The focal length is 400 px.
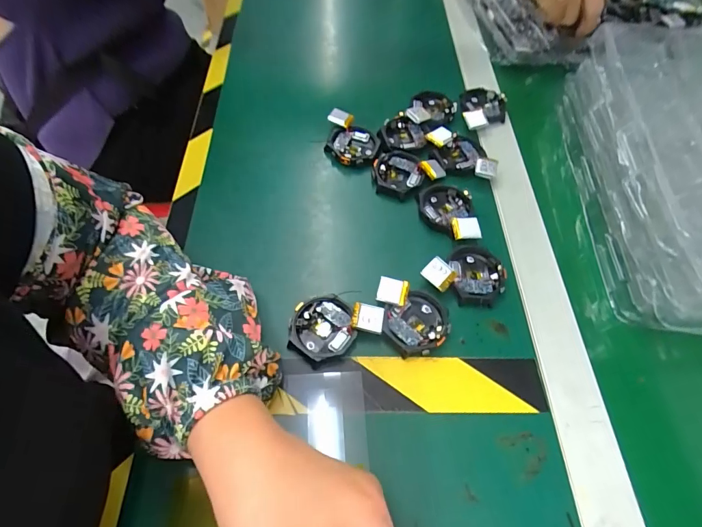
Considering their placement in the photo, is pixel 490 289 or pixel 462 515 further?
pixel 490 289

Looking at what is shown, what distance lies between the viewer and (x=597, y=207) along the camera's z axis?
388 millimetres

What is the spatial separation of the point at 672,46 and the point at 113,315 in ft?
2.04

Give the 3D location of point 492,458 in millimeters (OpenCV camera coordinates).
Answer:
(95, 132, 270)

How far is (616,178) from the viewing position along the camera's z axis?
0.36 metres

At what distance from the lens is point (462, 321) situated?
12.54 inches

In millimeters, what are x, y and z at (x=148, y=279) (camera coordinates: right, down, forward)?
(-124, 10, 245)

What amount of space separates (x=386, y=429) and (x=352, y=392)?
34 millimetres

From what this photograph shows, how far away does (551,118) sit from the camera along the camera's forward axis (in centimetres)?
51.6

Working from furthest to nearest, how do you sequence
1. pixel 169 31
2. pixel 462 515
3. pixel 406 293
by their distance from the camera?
pixel 169 31, pixel 406 293, pixel 462 515

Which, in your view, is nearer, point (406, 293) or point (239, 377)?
point (239, 377)

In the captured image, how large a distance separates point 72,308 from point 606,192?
0.44 meters

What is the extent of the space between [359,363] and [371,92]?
0.85 meters

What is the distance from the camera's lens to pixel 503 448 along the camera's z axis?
27.3cm

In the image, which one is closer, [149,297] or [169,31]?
[149,297]

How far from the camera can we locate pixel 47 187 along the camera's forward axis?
0.22 meters

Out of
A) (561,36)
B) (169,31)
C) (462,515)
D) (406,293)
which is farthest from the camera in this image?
(169,31)

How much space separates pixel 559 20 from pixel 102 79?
1.980 ft

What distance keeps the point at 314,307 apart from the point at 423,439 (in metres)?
0.12

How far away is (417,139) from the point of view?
1.410ft

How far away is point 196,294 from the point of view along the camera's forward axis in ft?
0.81

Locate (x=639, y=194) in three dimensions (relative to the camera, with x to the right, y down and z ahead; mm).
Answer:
(236, -56, 328)

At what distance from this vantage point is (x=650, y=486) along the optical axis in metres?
0.52
